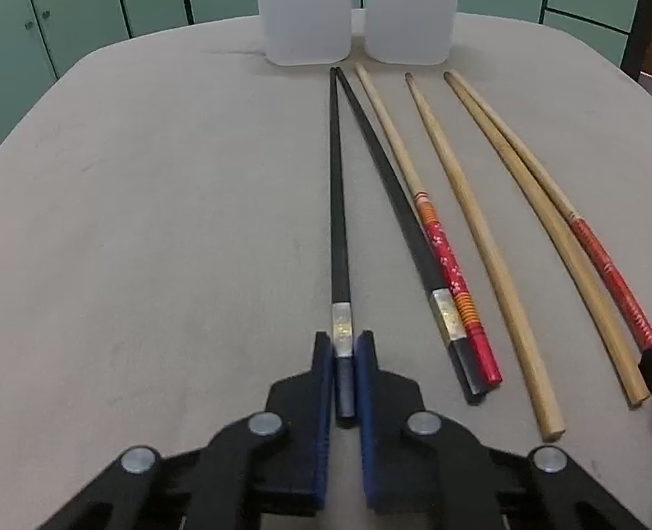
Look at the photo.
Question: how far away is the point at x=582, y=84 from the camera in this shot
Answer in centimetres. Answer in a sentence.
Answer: The point at x=582, y=84 sits 25.0 cm from the camera.

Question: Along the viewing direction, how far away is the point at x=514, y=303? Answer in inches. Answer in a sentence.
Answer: The distance between the lens and the point at x=514, y=303 is 5.1 in.

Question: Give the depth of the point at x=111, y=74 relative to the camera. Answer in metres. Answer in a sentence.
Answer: The point at x=111, y=74 has a depth from the camera of 0.303 m.

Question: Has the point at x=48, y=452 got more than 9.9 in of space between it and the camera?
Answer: no

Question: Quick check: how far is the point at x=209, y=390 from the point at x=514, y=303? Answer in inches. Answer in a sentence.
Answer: The point at x=209, y=390 and the point at x=514, y=303 sit about 4.1 in from each other.

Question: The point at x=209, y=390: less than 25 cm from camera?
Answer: yes

